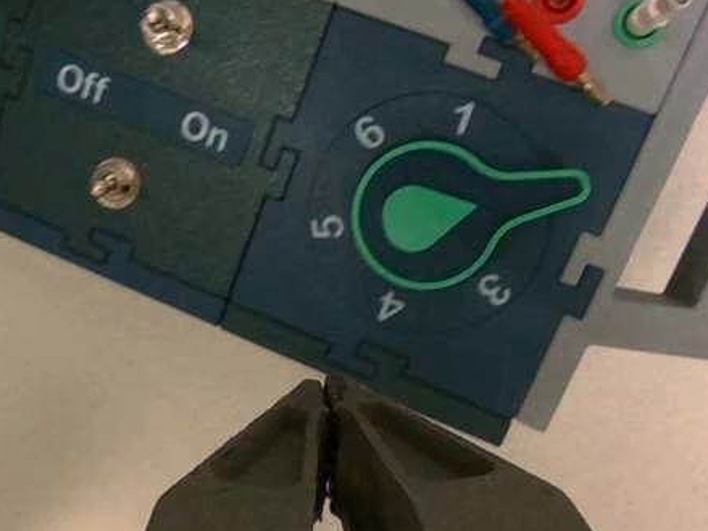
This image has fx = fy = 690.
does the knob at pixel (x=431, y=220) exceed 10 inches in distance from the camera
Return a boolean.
false
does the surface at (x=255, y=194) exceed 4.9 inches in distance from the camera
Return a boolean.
true
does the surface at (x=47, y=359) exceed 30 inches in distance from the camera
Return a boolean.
false
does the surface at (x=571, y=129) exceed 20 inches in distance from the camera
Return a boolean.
false
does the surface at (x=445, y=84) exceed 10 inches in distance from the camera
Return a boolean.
false
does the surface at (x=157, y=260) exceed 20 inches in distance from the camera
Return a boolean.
false
